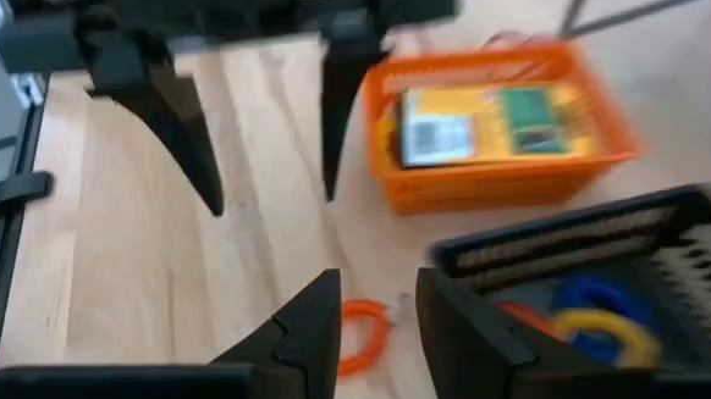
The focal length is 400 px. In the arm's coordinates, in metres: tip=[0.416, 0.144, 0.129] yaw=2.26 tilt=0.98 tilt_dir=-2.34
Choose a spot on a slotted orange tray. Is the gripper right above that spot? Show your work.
Slotted orange tray: at (499, 178)
Where the gripper would land: (394, 385)
Offset right in the image ≈ 0.070 m
Offset up in the image ≈ 0.103 m
Image right, in the arm's axes = (cos(yaw), sin(yaw)) = (cos(2.26), sin(2.26)) = (-0.636, 0.772)
Image up, in the arm's axes = (-sin(yaw), cos(yaw)) = (-0.772, -0.636)
Move = offset right × image right + offset up × image up = 0.070 × (-0.636, 0.772) + 0.103 × (-0.772, -0.636) = (-0.124, -0.011) m
Goal = tip + move = (0.416, 0.144) + (-0.124, -0.011) = (0.292, 0.133) m
Distance to move = √((-0.124)² + (-0.011)²) = 0.124 m
Lined up (within 0.02 m)? 0.124 ≥ 0.02, so no
